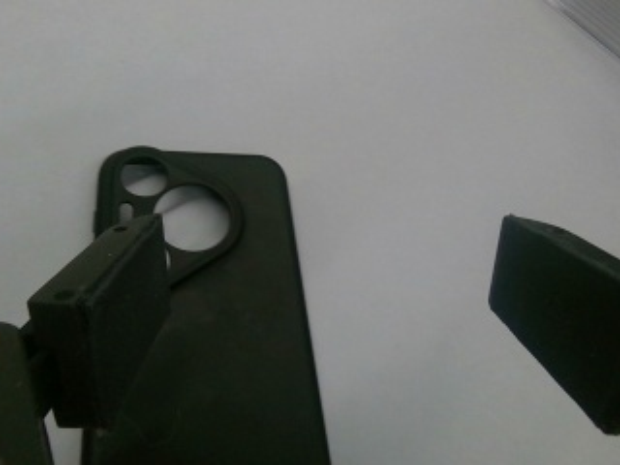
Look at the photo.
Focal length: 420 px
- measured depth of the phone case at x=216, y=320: 15.1 centimeters
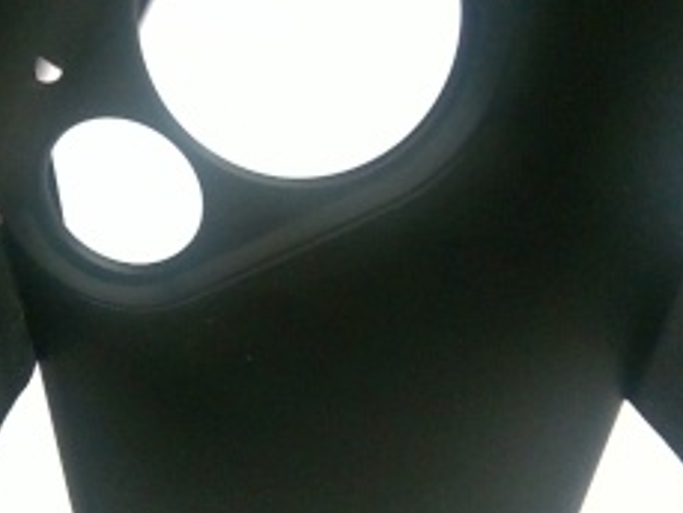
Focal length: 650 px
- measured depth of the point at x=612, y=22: 6.4 centimeters
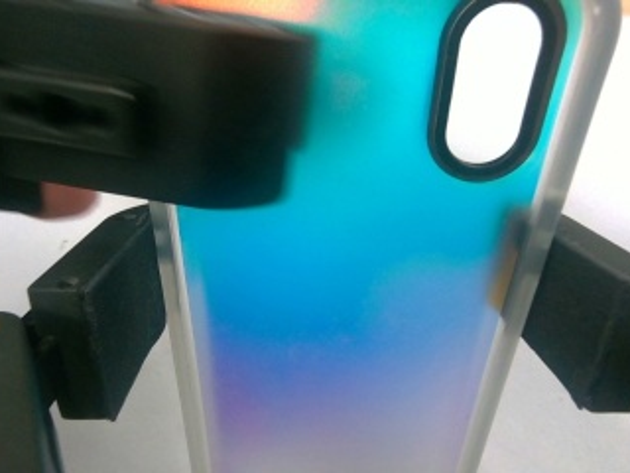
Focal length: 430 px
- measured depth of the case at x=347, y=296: 8.7 centimeters
